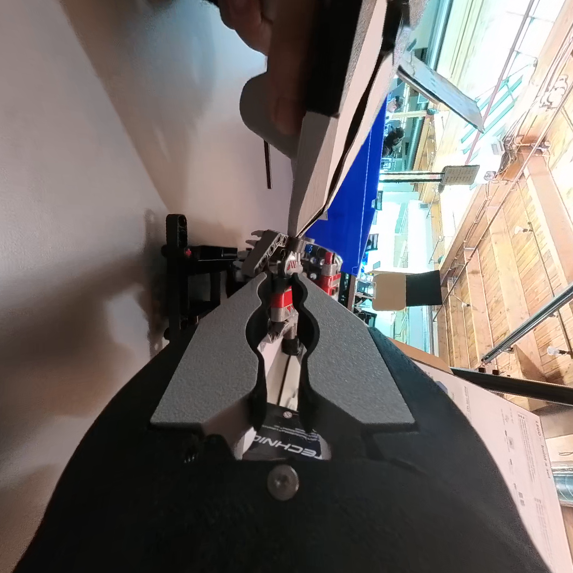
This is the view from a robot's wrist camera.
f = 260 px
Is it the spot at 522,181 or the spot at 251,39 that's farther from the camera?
The spot at 522,181

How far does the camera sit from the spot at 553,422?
2661 mm

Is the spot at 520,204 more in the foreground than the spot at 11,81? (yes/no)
No

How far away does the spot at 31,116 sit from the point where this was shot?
89 mm

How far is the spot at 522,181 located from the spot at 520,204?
393 mm

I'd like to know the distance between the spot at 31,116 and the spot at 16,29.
24 mm

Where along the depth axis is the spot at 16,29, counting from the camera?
84 mm

